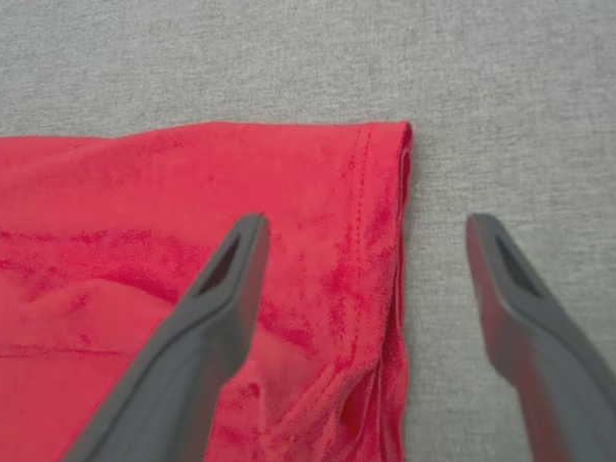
In this image, the depth of the stitched hem at pixel (401,265) is roughly 16.5 centimetres.
The distance separating the stitched hem at pixel (401,265) and the surface at (109,40) is roughly 18.5 centimetres.
The camera is separated from the surface at (109,40) by 24.8 centimetres.
Comparing how far the surface at (608,126) and the surface at (38,374) are from the camera, the nearer is the surface at (608,126).
Seen from the camera, the surface at (397,377) lies at a depth of 15.7 centimetres.
Seen from the camera, the surface at (192,55) lies at a depth of 22.5 centimetres.
